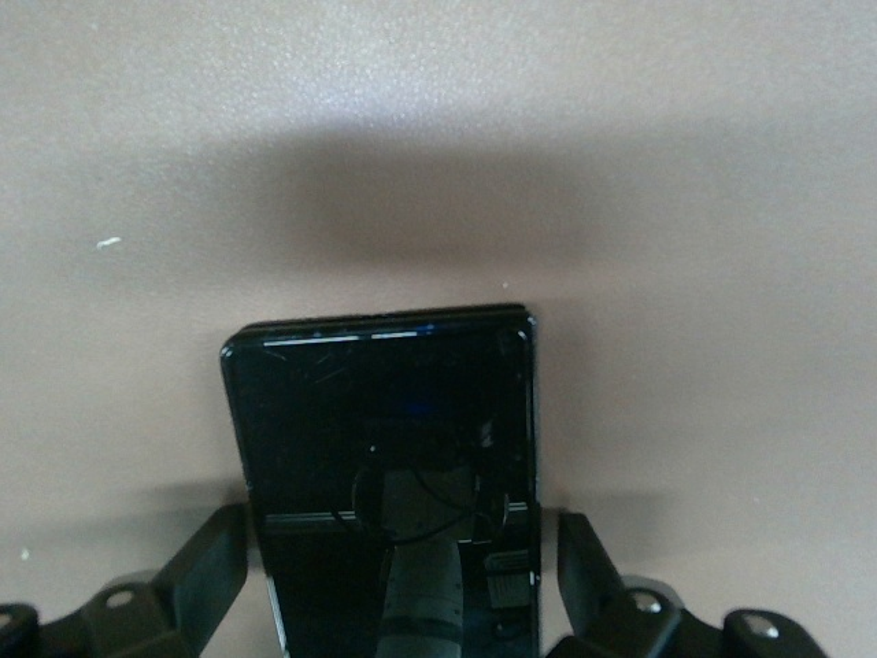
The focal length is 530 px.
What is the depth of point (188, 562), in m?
0.12
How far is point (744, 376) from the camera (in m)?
0.13
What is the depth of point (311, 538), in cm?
13.1
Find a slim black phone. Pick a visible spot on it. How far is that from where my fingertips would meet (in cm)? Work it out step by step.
Where the fingertips would meet: pixel (407, 524), depth: about 16.4 cm
Slim black phone: pixel (385, 428), depth: about 12.3 cm
Ahead = object depth - fingertip depth = 12.3 - 16.4 = -4.1 cm
Right of the fingertips: about -0.2 cm
Down from the fingertips: about -3.7 cm
Distance = sqrt(ahead^2 + right^2 + down^2) = sqrt((-4.1)^2 + (-0.2)^2 + (-3.7)^2) = 5.5 cm
